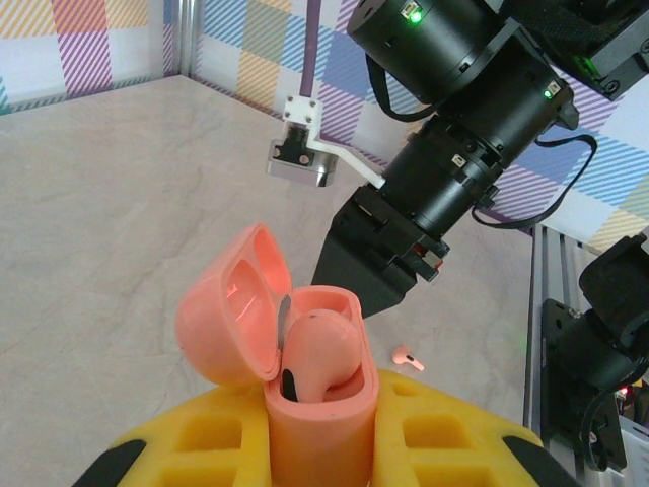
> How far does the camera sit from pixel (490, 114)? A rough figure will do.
0.21 meters
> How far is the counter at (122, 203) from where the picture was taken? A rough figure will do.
0.45 meters
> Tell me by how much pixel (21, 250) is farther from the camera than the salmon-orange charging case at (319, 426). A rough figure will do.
0.30 meters
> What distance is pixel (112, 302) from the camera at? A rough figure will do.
0.34 meters
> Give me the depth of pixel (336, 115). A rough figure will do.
0.74 meters
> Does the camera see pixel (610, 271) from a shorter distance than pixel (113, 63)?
yes
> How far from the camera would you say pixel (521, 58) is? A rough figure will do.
0.21 meters
